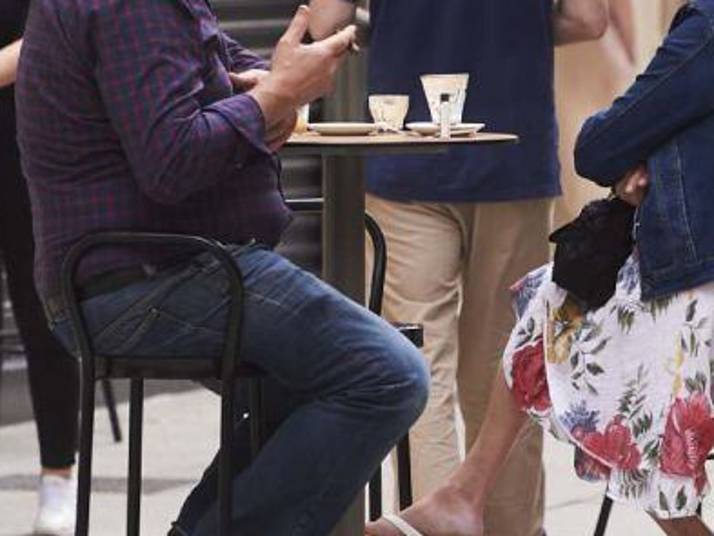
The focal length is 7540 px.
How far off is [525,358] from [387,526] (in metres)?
0.72

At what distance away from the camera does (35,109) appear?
12.6 meters

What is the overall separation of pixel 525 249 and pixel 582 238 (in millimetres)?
2899

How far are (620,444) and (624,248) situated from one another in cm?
37

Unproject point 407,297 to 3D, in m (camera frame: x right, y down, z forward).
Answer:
(0.12, 0.07, 17.11)

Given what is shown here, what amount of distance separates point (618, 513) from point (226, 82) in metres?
8.14

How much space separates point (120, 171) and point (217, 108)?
30cm

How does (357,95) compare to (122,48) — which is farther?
(357,95)

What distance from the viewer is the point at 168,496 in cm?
2104

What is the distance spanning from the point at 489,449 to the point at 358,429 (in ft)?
11.0

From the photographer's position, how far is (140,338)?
12433mm

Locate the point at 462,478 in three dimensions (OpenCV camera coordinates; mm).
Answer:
(218, 437, 15635)

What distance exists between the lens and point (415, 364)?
1254 cm

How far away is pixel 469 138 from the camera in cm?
1272

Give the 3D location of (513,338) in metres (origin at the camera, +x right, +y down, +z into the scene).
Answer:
(0.31, 0.14, 15.07)

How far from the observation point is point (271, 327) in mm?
12322

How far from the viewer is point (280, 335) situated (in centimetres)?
1233

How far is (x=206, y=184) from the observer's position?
12235 mm

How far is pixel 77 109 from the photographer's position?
41.1 ft

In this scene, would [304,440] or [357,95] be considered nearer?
[304,440]

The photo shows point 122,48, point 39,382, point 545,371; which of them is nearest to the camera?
point 122,48

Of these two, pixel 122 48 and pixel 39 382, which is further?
pixel 39 382

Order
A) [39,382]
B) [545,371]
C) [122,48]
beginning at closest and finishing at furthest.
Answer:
[122,48] < [545,371] < [39,382]
